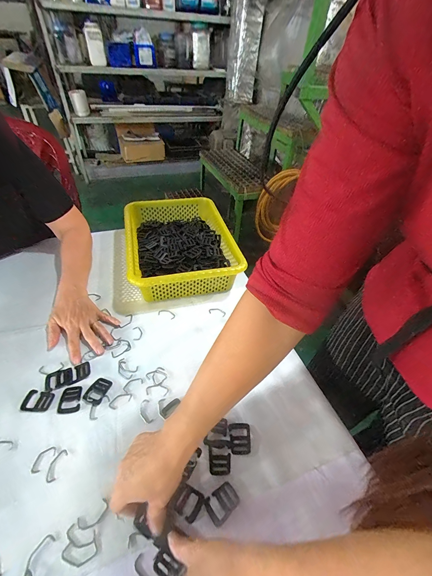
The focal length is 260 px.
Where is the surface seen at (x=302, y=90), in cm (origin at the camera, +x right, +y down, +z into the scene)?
(33.8, -77.4, 101.8)

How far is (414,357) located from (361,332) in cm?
12.0

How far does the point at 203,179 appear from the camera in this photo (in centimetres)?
186.0

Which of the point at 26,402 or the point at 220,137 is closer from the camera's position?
the point at 26,402

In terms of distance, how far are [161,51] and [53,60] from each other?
0.786 m

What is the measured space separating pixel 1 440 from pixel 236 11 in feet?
8.471

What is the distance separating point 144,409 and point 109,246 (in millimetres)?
480

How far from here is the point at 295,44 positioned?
1.659m

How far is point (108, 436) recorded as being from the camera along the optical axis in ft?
1.273

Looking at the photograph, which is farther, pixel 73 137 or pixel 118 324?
pixel 73 137

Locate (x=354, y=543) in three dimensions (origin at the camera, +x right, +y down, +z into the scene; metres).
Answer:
(0.109, 0.200, 0.204)

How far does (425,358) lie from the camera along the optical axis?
0.306 meters

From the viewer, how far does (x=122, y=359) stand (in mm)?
480

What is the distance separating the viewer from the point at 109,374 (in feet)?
1.507

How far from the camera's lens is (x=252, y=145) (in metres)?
2.118

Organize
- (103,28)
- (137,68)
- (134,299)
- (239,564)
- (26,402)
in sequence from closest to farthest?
(239,564) → (26,402) → (134,299) → (103,28) → (137,68)

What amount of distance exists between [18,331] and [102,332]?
0.163 meters

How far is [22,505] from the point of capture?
324 millimetres

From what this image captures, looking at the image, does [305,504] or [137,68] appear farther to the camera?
[137,68]

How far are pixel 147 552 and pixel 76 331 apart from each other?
349 mm

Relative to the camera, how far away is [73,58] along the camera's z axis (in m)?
1.861

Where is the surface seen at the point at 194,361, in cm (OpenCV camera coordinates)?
(-3.9, 13.7, 48.7)

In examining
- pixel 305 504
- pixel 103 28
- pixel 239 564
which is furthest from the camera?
pixel 103 28
